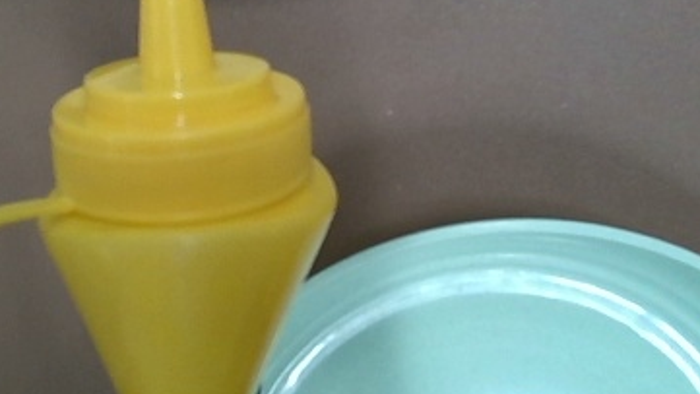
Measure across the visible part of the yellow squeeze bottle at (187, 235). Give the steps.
Real span ≈ 3.6 cm
Edges: (57, 192), (303, 274)
Apparent span = sqrt((303 - 57)^2 + (274 - 192)^2) = 259 px
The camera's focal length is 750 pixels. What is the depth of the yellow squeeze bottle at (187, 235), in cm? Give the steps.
Depth = focal length * real span / apparent span = 750 * 3.6 / 259 = 10.4 cm
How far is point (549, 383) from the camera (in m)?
0.216
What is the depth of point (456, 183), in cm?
21.2
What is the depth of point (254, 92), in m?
0.103
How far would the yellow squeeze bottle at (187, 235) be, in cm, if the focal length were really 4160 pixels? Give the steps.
Depth = focal length * real span / apparent span = 4160 * 3.6 / 259 = 57.8 cm
